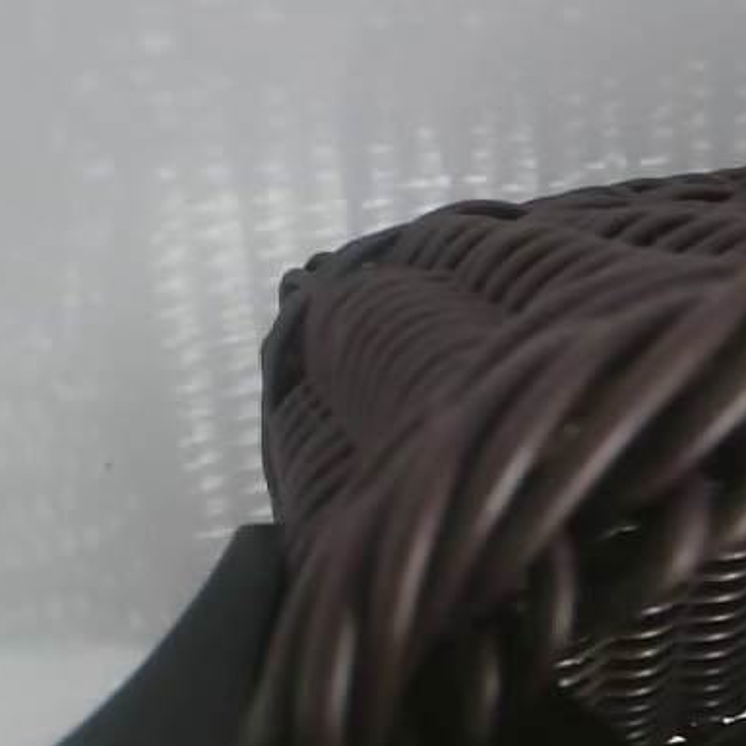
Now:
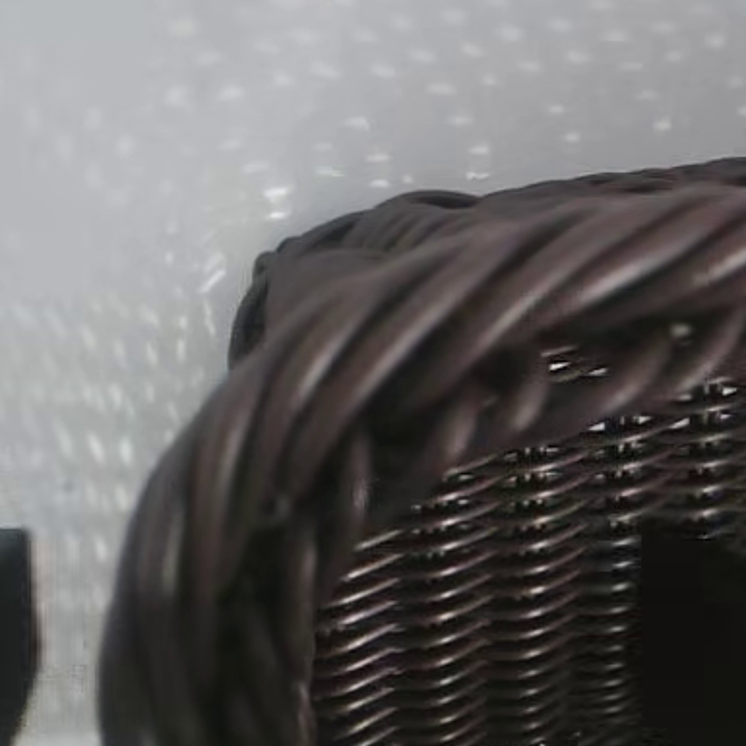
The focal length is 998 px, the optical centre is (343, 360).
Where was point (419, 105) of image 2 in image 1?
[432, 103]
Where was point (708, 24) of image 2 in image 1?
[701, 34]
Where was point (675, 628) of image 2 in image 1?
on the gripper
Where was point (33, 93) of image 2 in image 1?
[79, 84]
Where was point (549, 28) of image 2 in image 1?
[552, 34]
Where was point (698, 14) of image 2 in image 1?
[691, 25]
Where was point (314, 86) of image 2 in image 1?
[335, 83]
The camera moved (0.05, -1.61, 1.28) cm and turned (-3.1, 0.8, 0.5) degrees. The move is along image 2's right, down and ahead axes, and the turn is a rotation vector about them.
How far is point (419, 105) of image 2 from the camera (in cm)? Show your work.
Same point in image 1: (432, 103)
Lens distortion: small
With the camera's turn undone = (432, 103) rotated by (3.1, -0.8, -0.5) degrees = (417, 44)
Disparity in y = 44 - 105 = -61 px
Pixels from centre = 44 - 360 = -316 px
Depth = (focal length × move down - pixels from centre × move ahead) / disparity = (998 × (-1.61) - (-316) × 1.28) / (-61) = (-1606.78 - (-404.48)) / (-61) = -1202.3 / (-61) = 19.7 cm
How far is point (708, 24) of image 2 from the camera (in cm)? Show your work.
Same point in image 1: (701, 34)
Lens distortion: small
With the camera's turn undone = (701, 34) rotated by (3.1, -0.8, -0.5) degrees = (689, -28)
Disparity in y = -28 - 24 = -52 px
Pixels from centre = -28 - 360 = -388 px
Depth = (focal length × move down - pixels from centre × move ahead) / disparity = (998 × (-1.61) - (-388) × 1.28) / (-52) = (-1606.78 - (-496.64)) / (-52) = -1110.14 / (-52) = 21.3 cm
